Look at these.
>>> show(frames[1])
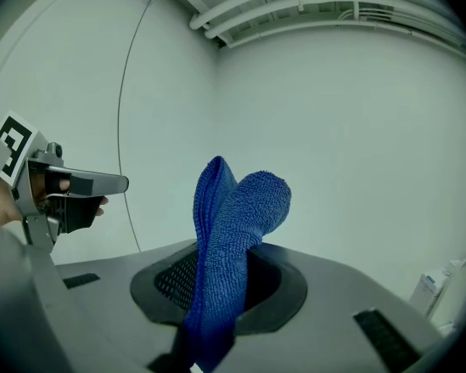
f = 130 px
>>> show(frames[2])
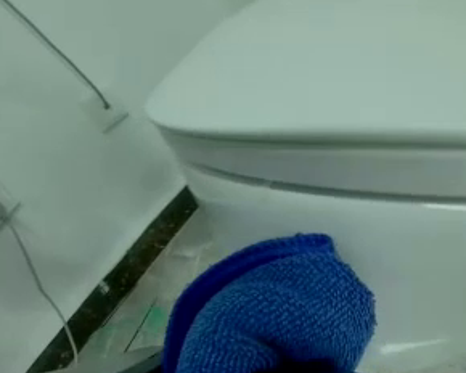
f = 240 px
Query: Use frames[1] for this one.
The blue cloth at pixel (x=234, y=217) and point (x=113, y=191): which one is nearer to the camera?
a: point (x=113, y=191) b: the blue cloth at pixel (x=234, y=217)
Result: b: the blue cloth at pixel (x=234, y=217)
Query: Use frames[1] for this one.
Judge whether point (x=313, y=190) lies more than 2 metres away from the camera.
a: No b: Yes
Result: a: No
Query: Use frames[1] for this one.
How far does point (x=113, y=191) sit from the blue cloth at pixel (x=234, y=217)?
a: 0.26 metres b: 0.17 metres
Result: b: 0.17 metres
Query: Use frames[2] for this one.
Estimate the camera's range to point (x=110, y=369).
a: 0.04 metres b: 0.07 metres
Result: b: 0.07 metres
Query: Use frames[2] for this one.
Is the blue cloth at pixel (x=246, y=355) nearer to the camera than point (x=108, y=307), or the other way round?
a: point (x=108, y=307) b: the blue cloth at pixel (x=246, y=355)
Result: b: the blue cloth at pixel (x=246, y=355)
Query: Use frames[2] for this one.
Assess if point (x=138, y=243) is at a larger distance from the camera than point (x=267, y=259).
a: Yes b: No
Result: a: Yes
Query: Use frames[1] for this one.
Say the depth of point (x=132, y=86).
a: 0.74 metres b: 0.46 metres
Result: b: 0.46 metres
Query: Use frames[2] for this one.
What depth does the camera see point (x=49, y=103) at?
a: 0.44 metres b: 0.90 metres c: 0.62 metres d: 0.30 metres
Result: a: 0.44 metres
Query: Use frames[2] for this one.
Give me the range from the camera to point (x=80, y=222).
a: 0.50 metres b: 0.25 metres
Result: a: 0.50 metres
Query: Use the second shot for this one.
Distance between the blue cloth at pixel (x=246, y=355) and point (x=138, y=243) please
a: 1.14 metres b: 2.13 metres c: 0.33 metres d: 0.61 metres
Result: d: 0.61 metres
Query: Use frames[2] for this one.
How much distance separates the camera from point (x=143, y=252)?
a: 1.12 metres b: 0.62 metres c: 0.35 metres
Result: b: 0.62 metres
